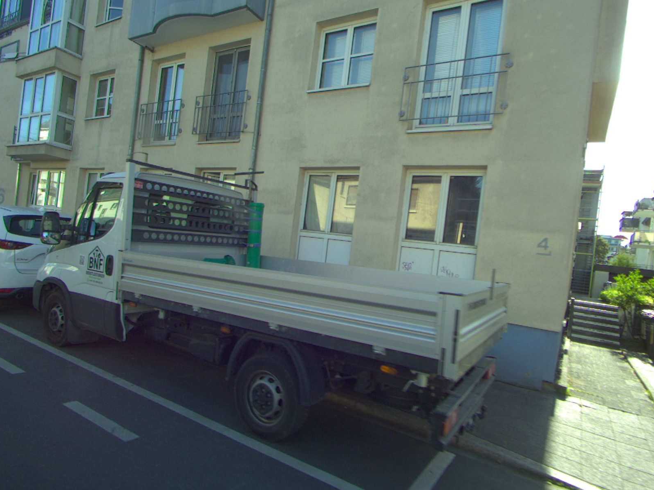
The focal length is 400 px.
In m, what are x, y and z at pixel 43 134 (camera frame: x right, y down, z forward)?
(-8.66, -3.24, 12.35)

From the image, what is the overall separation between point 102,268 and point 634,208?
44722 mm

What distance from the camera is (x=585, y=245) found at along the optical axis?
3130 centimetres

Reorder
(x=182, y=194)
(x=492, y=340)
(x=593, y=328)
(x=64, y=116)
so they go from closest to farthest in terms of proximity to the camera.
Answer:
1. (x=492, y=340)
2. (x=182, y=194)
3. (x=593, y=328)
4. (x=64, y=116)

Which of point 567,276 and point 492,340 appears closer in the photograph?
point 492,340

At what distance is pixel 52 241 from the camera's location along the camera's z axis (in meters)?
4.92

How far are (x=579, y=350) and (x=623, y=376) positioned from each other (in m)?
2.10

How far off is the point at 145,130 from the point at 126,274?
299 inches

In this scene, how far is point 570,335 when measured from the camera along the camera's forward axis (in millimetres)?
10195

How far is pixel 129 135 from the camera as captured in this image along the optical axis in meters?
10.9

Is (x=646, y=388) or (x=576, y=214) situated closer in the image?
(x=576, y=214)

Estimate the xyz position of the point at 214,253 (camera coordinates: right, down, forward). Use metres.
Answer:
(-1.50, 0.11, 5.35)

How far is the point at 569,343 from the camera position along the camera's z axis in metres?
9.08

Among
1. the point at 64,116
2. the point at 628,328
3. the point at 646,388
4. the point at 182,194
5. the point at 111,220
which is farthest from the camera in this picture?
the point at 64,116

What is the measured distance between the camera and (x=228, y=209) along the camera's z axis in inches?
222

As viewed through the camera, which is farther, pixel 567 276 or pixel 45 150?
pixel 45 150

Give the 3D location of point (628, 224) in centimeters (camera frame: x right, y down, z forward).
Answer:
(3334, -215, 4479)

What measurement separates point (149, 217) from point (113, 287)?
2.78 feet

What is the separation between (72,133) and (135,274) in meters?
10.9

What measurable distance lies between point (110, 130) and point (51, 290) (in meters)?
7.40

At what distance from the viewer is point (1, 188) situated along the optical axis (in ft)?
51.1

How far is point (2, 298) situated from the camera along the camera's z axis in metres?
6.12

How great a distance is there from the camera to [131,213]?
432 cm
